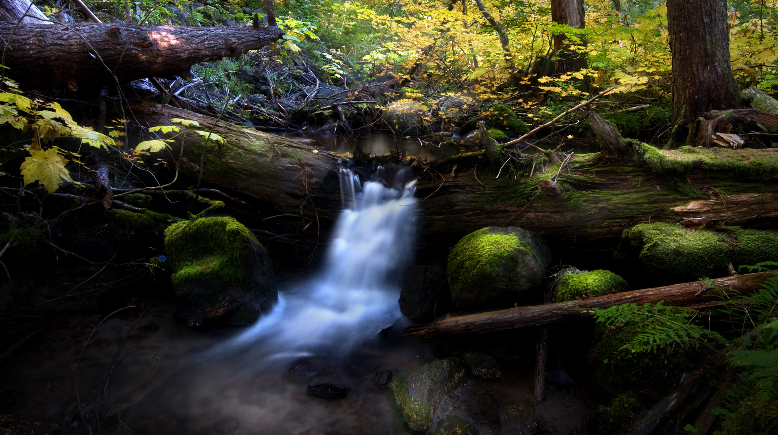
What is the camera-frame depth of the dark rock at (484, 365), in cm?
307.2
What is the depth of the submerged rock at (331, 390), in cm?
306.4
